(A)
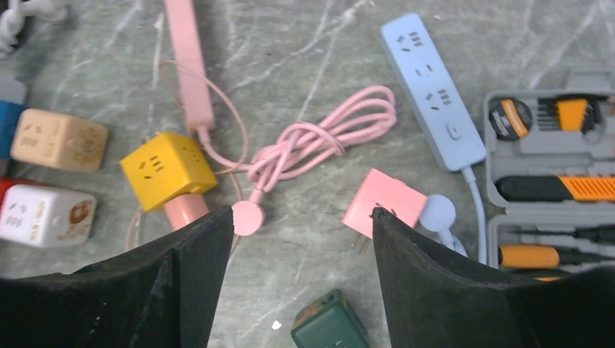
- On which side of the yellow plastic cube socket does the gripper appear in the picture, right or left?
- Right.
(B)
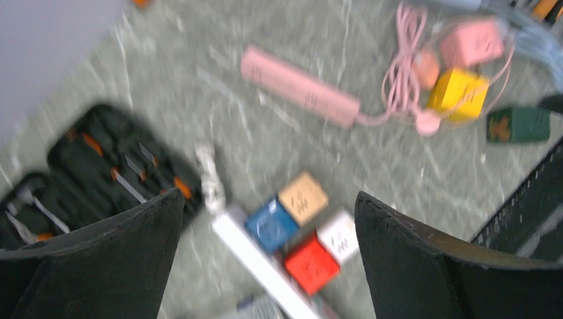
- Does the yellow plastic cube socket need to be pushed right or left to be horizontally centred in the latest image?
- Left.
